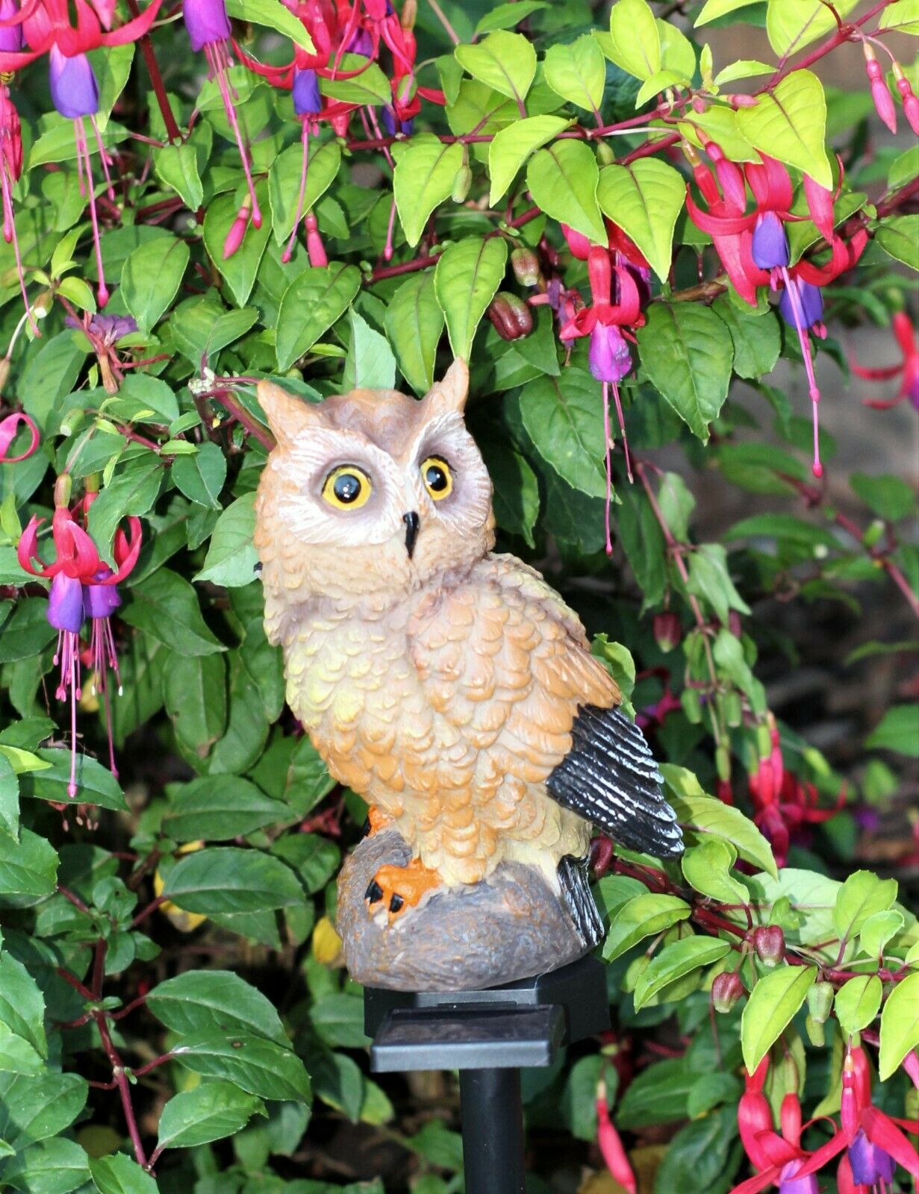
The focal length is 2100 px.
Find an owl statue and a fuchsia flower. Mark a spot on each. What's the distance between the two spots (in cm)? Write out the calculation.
Owl statue: pixel (437, 657), depth: about 40.2 cm
Fuchsia flower: pixel (770, 245), depth: about 41.0 cm
Offset in the image plane: about 10.3 cm
Depth offset = 41.0 - 40.2 = 0.8 cm
Total distance = sqrt(offset in the image plane^2 + depth offset^2) = sqrt(10.3^2 + 0.8^2) = 10.3 cm
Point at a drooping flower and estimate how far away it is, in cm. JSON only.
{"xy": [79, 596], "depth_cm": 42.3}
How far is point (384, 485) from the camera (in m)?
0.39
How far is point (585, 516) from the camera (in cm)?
49.4
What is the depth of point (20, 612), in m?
0.47
